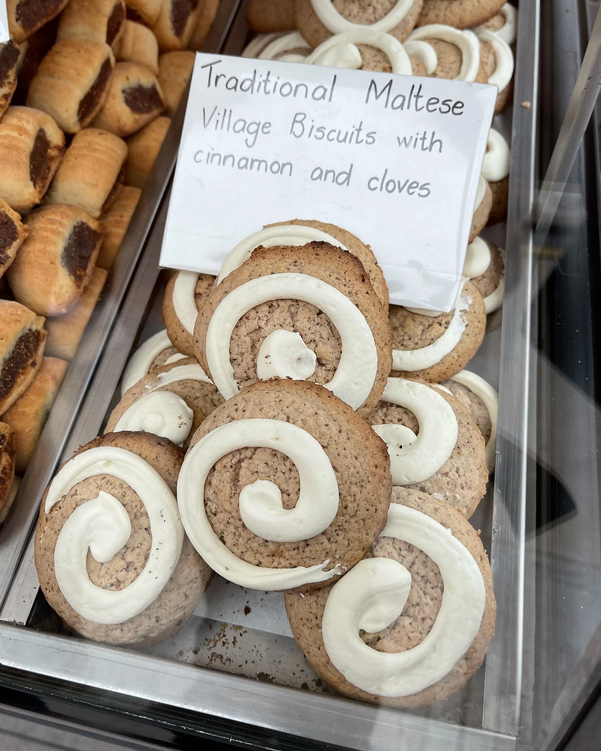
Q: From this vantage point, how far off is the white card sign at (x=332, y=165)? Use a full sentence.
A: From the lens, the white card sign at (x=332, y=165) is about 416 mm away.
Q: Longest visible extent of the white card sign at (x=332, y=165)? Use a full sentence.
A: Along its longest axis, the white card sign at (x=332, y=165) measures 147 mm.
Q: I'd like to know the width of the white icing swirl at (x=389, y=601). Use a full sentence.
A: The real-world width of the white icing swirl at (x=389, y=601) is close to 68 mm.
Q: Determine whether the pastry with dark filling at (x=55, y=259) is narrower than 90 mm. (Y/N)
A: Y.
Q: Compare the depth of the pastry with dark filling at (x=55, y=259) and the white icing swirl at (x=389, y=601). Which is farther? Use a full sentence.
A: Of the pastry with dark filling at (x=55, y=259) and the white icing swirl at (x=389, y=601), the one sitting further away is the pastry with dark filling.
